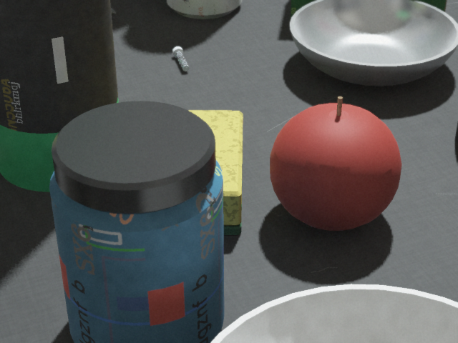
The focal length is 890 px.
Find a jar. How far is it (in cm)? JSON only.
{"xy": [139, 224], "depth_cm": 34.9}
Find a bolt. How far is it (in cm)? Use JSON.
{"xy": [180, 58], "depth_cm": 64.5}
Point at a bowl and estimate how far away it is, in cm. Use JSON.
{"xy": [374, 39], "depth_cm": 67.0}
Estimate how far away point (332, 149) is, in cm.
44.7
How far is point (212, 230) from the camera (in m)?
0.37
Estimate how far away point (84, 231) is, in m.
0.35
